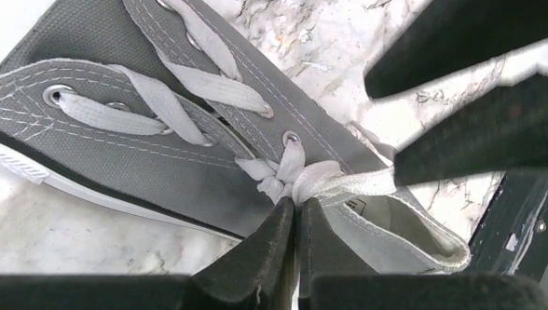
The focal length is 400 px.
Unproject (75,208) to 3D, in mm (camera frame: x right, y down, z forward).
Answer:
(-79, 21, 172)

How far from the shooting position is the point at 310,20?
0.220 metres

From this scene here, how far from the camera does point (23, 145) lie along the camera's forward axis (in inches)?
5.41

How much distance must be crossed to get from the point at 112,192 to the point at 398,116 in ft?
0.590

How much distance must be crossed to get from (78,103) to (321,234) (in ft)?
0.281

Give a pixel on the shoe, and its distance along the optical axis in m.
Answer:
(134,158), 0.149 m

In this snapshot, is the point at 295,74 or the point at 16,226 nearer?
the point at 16,226

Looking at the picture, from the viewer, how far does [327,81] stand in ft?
0.750

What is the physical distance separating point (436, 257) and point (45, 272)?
168 mm

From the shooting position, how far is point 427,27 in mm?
100

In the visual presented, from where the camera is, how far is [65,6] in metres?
0.124

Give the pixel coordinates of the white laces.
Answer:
(198,85)

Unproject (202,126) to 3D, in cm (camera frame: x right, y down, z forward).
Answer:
(-2.4, -1.0, 14.5)

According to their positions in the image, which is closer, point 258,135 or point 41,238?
point 258,135

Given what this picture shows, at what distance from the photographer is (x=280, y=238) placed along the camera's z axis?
101 millimetres

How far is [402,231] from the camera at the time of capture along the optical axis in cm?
18.5

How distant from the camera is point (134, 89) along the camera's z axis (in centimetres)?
13.4

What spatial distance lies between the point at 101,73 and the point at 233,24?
0.086 metres

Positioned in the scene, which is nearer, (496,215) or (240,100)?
(240,100)
